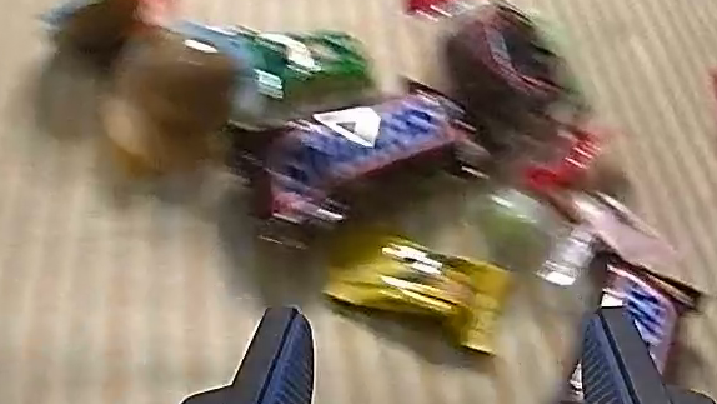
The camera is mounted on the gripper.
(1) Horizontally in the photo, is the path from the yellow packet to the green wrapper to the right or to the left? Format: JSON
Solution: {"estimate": "left"}
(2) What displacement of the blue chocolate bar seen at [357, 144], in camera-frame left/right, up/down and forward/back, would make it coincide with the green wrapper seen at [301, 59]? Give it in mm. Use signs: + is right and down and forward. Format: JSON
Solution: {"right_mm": -21, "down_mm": -26, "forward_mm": 29}
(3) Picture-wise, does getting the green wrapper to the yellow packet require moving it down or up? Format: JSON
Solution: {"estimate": "down"}
